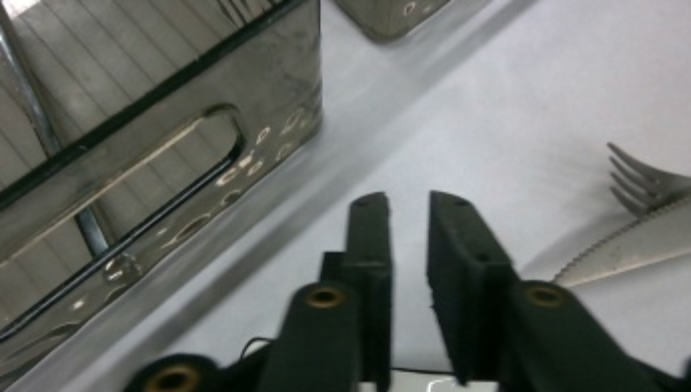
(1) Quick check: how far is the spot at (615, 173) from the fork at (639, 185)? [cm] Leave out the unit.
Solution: 0.9
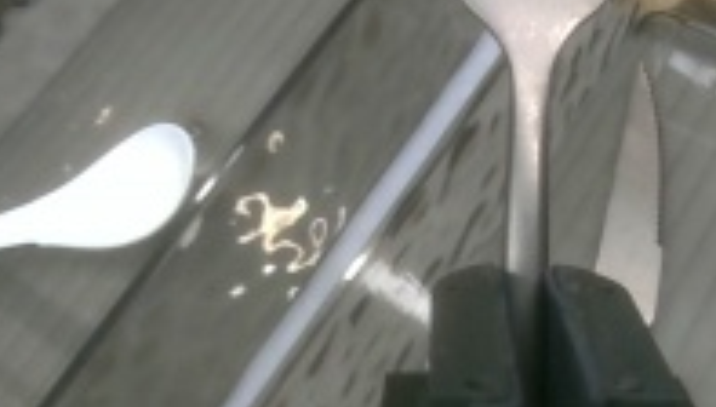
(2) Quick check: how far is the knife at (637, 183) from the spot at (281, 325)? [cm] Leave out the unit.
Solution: 12.9
